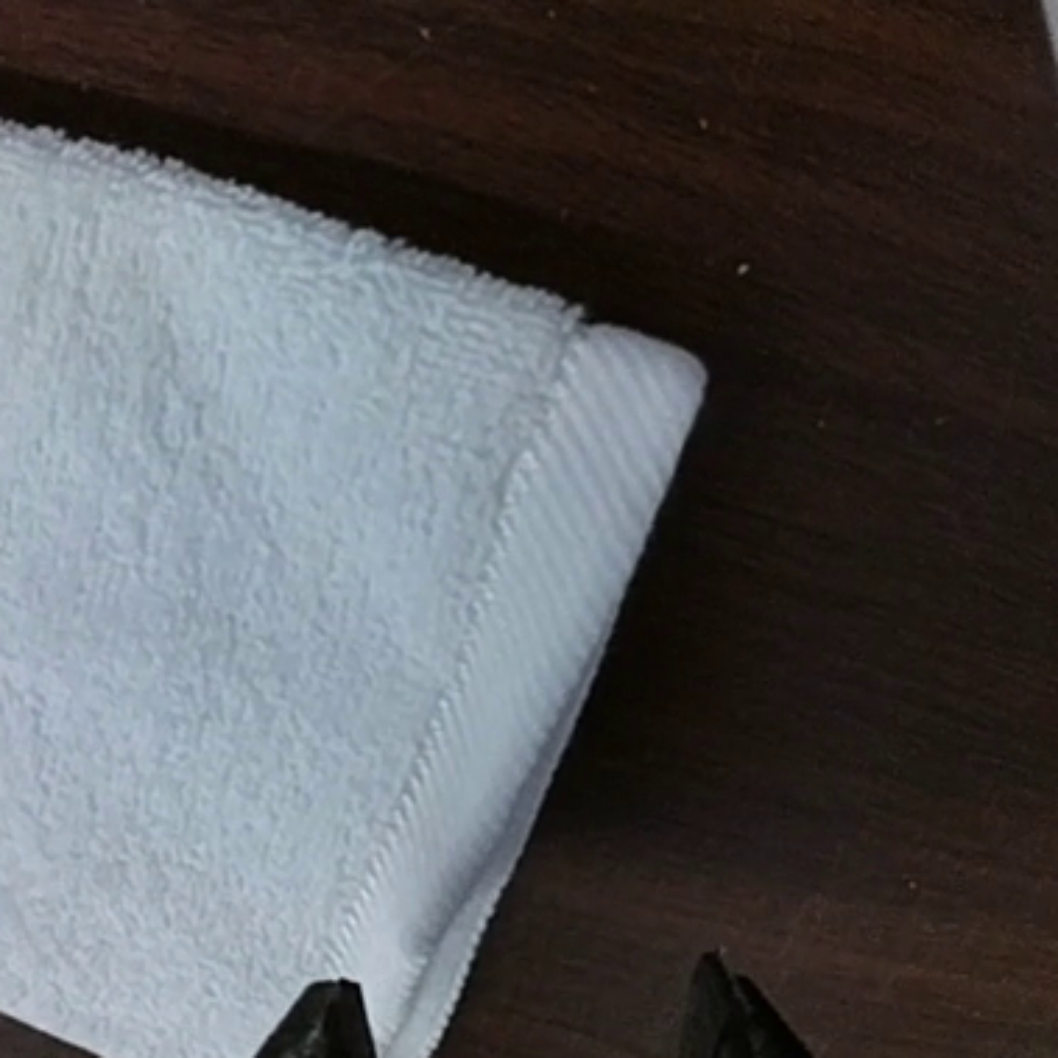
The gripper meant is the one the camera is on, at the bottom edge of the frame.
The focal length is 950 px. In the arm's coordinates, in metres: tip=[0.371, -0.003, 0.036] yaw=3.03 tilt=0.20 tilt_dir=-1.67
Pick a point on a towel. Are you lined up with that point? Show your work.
Towel: pixel (124, 551)
Spot straight below the gripper: (528, 893)
Offset right in the picture ~ -0.045 m
Offset up in the picture ~ 0.049 m
Picture right, in the arm's axes = (cos(yaw), sin(yaw)) = (cos(3.03), sin(3.03)) = (-0.994, 0.111)
Picture up, in the arm's axes = (-sin(yaw), cos(yaw)) = (-0.111, -0.994)
Move = offset right * picture right + offset up * picture up = -0.045 * (-0.994, 0.111) + 0.049 * (-0.111, -0.994) = (0.039, -0.054) m
New position = tip + move = (0.371, -0.003) + (0.039, -0.054) = (0.410, -0.057) m
Length of the move = sqrt(0.039**2 + (-0.054)**2) = 0.067 m
Lined up (within 0.02 m)? 0.067 >= 0.02, so no
